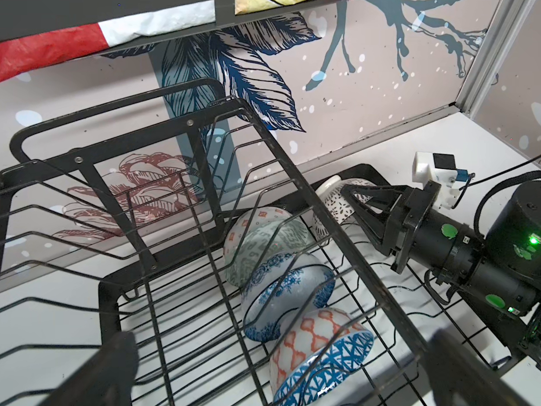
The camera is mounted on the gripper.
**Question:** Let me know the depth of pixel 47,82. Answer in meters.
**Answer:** Approx. 0.339 meters.

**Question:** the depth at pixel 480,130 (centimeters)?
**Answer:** Approx. 60.6 centimeters.

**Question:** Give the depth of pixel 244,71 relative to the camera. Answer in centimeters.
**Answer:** Approx. 42.9 centimeters.

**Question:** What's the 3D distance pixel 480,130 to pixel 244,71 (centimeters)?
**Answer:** Approx. 51.8 centimeters.

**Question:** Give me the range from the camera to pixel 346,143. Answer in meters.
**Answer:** Approx. 0.627 meters.

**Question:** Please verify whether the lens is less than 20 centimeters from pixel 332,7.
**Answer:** No.

